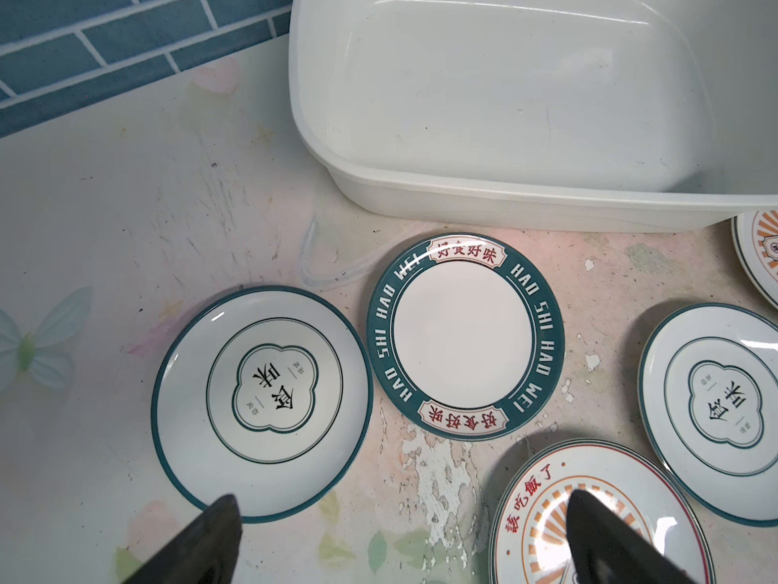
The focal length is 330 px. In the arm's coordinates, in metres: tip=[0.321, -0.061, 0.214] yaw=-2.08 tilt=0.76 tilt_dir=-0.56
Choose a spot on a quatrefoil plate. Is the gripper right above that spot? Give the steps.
Quatrefoil plate: pixel (259, 402)
Spot straight below the gripper: (387, 451)
Offset right in the image ~ -0.111 m
Offset up in the image ~ 0.039 m
Image right, in the arm's axes = (cos(yaw), sin(yaw)) = (cos(-2.08), sin(-2.08)) = (-0.487, -0.873)
Image up, in the arm's axes = (-sin(yaw), cos(yaw)) = (0.873, -0.487)
Move = offset right * image right + offset up * image up = -0.111 * (-0.487, -0.873) + 0.039 * (0.873, -0.487) = (0.088, 0.078) m
Goal = tip + move = (0.321, -0.061) + (0.088, 0.078) = (0.409, 0.017) m
Distance to move = sqrt(0.088**2 + 0.078**2) = 0.118 m
Lined up (within 0.02 m)? 0.118 >= 0.02, so no
